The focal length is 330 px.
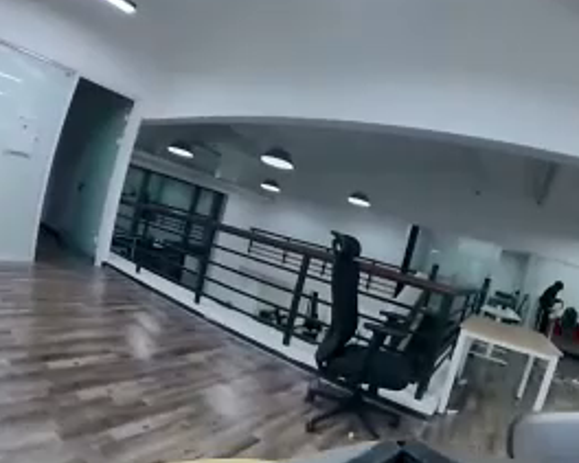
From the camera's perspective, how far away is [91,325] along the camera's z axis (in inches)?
102.55

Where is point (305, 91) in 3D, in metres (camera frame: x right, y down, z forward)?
(0.109, -1.322, 3.122)

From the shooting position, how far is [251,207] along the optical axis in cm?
556.3

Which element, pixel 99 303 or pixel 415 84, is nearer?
pixel 415 84

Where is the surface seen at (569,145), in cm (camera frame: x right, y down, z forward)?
(185.8, -68.0, 174.9)

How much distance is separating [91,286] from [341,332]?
3.084 meters

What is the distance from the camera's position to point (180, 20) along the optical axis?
4.234 metres

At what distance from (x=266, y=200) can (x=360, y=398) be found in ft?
13.171

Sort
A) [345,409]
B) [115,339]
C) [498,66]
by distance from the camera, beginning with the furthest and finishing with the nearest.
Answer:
[115,339] → [498,66] → [345,409]

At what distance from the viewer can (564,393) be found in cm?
277.6

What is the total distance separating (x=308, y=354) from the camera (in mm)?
2803

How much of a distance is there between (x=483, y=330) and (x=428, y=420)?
2.766ft

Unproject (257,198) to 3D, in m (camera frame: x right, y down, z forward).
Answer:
(-0.514, -0.529, 5.551)

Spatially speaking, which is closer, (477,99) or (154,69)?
(477,99)

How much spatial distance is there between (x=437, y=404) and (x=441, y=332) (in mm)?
596

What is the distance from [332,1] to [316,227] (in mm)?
3070

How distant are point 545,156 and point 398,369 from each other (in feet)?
6.092

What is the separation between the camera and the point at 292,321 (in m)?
2.884

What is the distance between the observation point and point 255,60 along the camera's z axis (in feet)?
11.577

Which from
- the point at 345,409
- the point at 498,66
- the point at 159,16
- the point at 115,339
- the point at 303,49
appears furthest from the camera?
the point at 159,16

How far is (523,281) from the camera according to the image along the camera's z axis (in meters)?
4.339

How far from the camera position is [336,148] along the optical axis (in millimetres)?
4795

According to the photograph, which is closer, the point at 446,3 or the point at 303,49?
the point at 446,3
